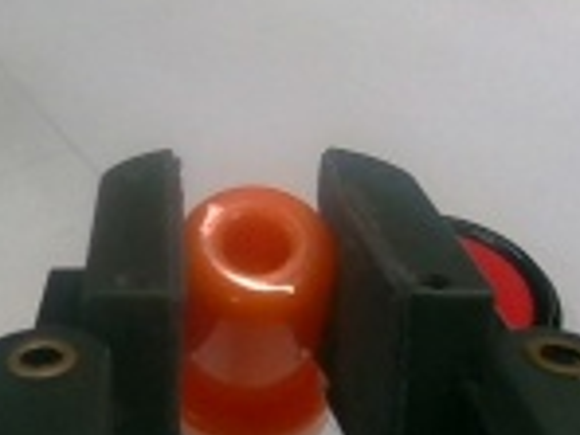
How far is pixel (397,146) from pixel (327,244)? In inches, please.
Best guess: 9 inches.
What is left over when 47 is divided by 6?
The remainder is 5, since 6 times 7 is 42.
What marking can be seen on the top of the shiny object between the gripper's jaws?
It has a round hollow in its top, with bright glare on the glossy rim.
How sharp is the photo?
Soft and slightly blurry
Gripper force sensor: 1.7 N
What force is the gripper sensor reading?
The gripper force sensor reads 1.7 N.
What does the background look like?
A plain, pale grey surface
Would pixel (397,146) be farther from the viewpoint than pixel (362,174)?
Yep
